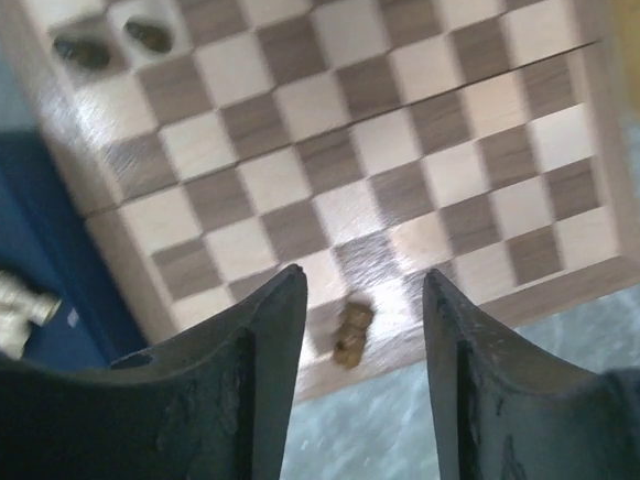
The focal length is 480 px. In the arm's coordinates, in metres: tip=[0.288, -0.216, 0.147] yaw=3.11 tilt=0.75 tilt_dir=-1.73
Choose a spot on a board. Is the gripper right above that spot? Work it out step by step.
Board: at (362, 135)
Spot straight below the gripper: (348, 220)
Gap right in the image ≈ 0.008 m
Gap up in the image ≈ 0.045 m
Image right, in the arm's axes = (cos(yaw), sin(yaw)) = (cos(3.11), sin(3.11)) = (-1.000, 0.032)
Image up, in the arm's axes = (-sin(yaw), cos(yaw)) = (-0.032, -1.000)
Move = gap right × image right + gap up × image up = 0.008 × (-1.000, 0.032) + 0.045 × (-0.032, -1.000) = (-0.009, -0.045) m
Goal = tip + move = (0.288, -0.216) + (-0.009, -0.045) = (0.279, -0.261) m
Distance to move = √((-0.009)² + (-0.045)²) = 0.046 m
Lined up (within 0.02 m)? 0.046 ≥ 0.02, so no
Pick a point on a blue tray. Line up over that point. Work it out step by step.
Blue tray: at (3, 224)
Spot straight below the gripper: (348, 220)
Gap right in the image ≈ -0.192 m
Gap up in the image ≈ -0.005 m
Image right, in the arm's axes = (cos(yaw), sin(yaw)) = (cos(3.11), sin(3.11)) = (-1.000, 0.032)
Image up, in the arm's axes = (-sin(yaw), cos(yaw)) = (-0.032, -1.000)
Move = gap right × image right + gap up × image up = -0.192 × (-1.000, 0.032) + (-0.005) × (-0.032, -1.000) = (0.192, -0.001) m
Goal = tip + move = (0.288, -0.216) + (0.192, -0.001) = (0.480, -0.217) m
Distance to move = √(0.192² + (-0.001)²) = 0.192 m
Lined up already (within 0.02 m)? 0.192 ≥ 0.02, so no
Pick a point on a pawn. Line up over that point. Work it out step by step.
Pawn: at (145, 33)
Spot straight below the gripper: (348, 220)
Gap right in the image ≈ -0.092 m
Gap up in the image ≈ 0.089 m
Image right, in the arm's axes = (cos(yaw), sin(yaw)) = (cos(3.11), sin(3.11)) = (-1.000, 0.032)
Image up, in the arm's axes = (-sin(yaw), cos(yaw)) = (-0.032, -1.000)
Move = gap right × image right + gap up × image up = -0.092 × (-1.000, 0.032) + 0.089 × (-0.032, -1.000) = (0.089, -0.092) m
Goal = tip + move = (0.288, -0.216) + (0.089, -0.092) = (0.377, -0.308) m
Distance to move = √(0.089² + (-0.092)²) = 0.128 m
Lined up already (within 0.02 m)? 0.128 ≥ 0.02, so no
